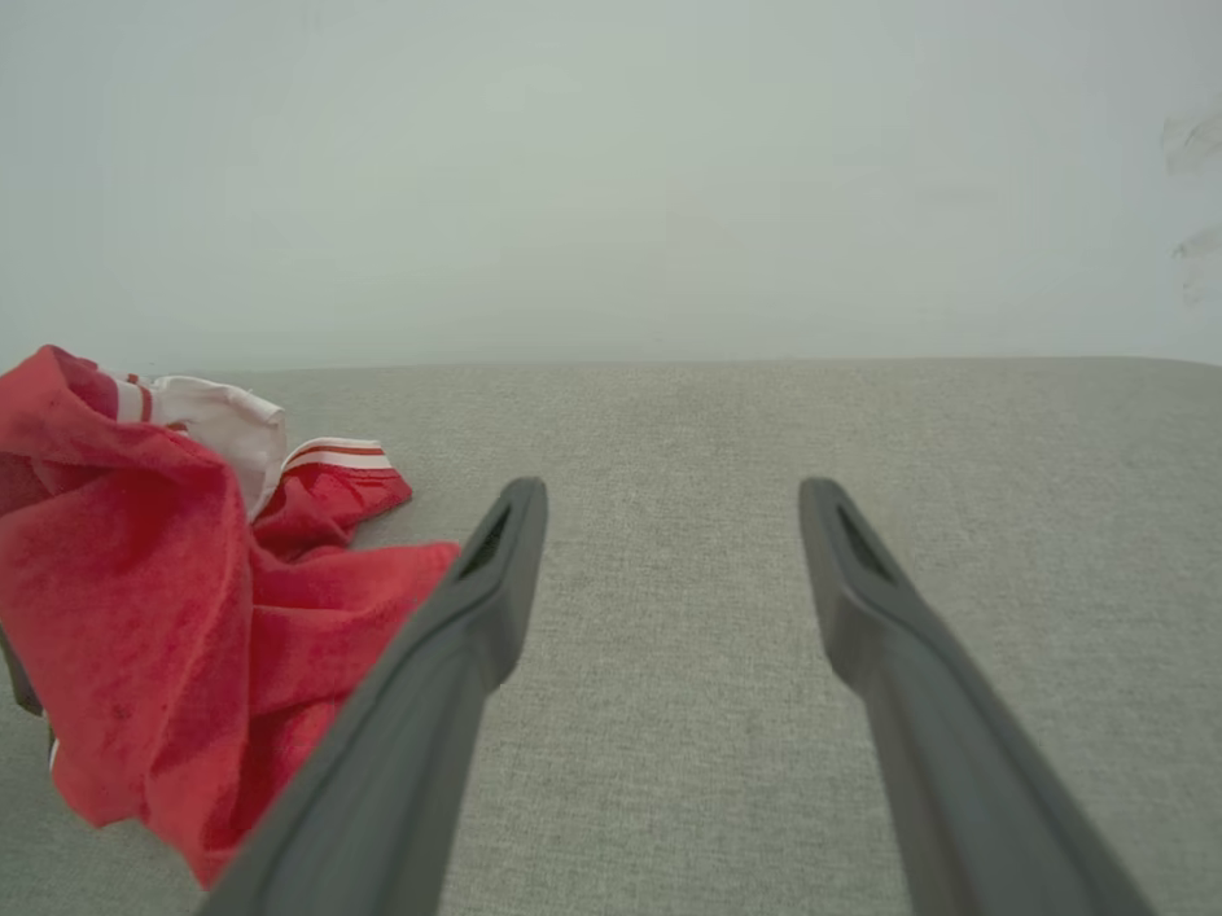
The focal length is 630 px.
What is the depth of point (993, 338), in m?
0.60
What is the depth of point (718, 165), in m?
0.54
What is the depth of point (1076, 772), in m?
0.20
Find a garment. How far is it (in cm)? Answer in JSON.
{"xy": [202, 623], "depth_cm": 18.4}
